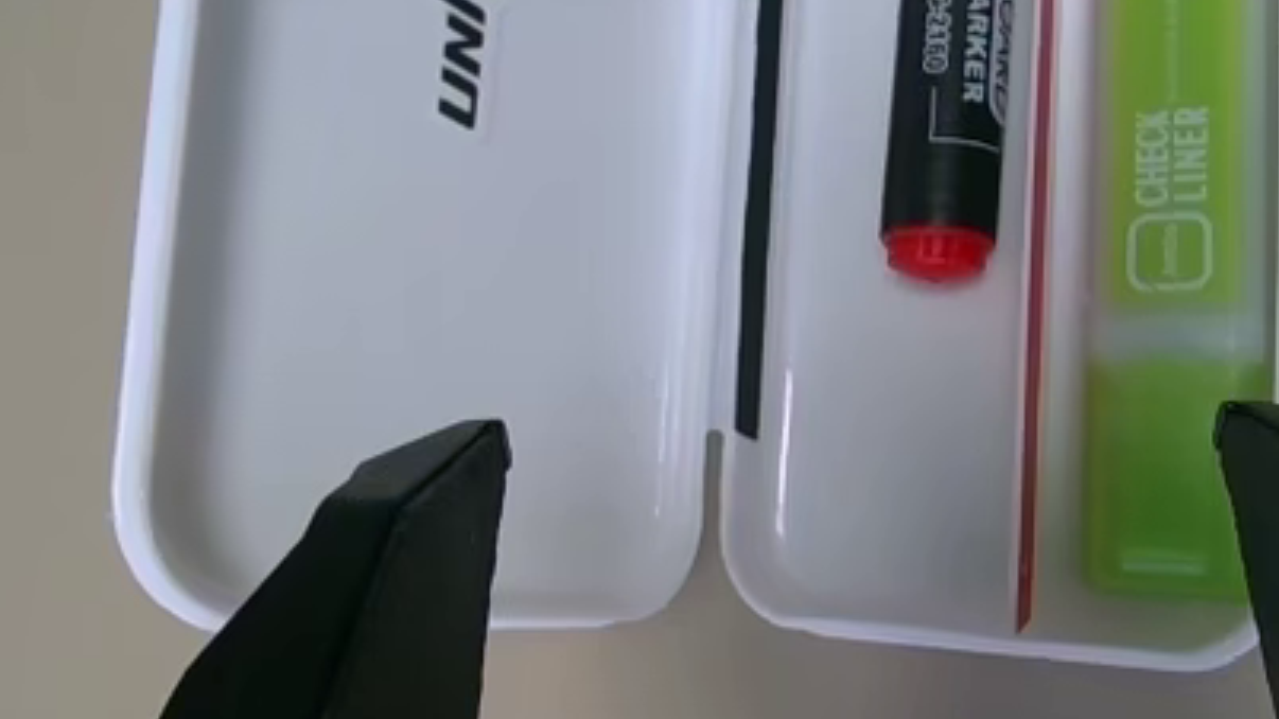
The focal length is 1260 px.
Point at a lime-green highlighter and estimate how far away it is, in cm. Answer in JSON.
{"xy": [1185, 237], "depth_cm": 18.2}
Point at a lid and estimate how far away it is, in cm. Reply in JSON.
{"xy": [456, 39], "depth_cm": 18.4}
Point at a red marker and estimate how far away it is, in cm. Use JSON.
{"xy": [949, 100], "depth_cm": 19.4}
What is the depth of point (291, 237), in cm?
16.7
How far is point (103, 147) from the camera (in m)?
0.281
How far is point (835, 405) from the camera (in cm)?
20.4
